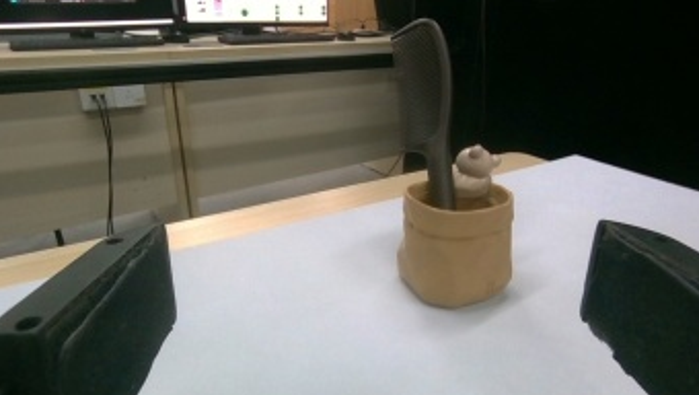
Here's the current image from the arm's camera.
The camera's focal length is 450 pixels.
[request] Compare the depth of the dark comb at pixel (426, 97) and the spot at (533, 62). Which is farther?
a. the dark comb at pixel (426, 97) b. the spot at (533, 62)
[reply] b. the spot at (533, 62)
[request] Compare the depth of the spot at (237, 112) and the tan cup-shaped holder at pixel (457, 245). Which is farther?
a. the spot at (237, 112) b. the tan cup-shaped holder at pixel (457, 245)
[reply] a. the spot at (237, 112)
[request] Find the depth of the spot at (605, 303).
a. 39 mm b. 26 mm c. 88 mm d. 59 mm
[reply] c. 88 mm
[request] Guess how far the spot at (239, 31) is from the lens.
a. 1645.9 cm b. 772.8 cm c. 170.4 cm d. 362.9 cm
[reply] c. 170.4 cm
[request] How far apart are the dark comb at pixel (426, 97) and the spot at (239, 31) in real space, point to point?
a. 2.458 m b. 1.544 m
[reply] b. 1.544 m
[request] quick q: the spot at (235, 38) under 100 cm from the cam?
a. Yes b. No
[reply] b. No
